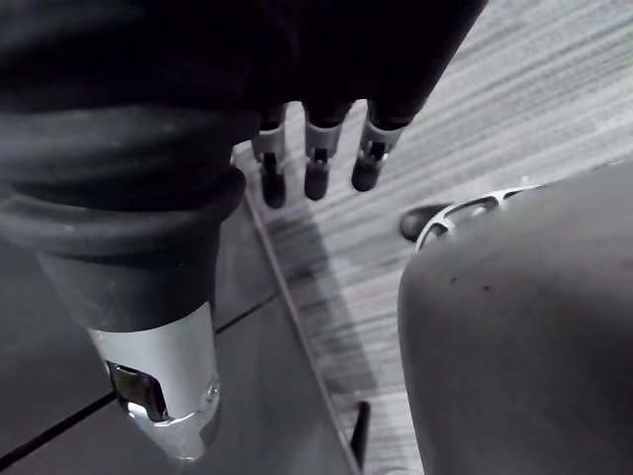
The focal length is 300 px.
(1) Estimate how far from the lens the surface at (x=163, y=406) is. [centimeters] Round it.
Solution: 7
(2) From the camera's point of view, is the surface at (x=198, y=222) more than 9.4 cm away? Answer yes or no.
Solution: No.
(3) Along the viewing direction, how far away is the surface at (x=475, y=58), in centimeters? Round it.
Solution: 47
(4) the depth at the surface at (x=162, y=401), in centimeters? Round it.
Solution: 7
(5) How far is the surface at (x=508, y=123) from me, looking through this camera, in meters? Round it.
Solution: 0.47
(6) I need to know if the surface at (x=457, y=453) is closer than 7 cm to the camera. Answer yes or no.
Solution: No.
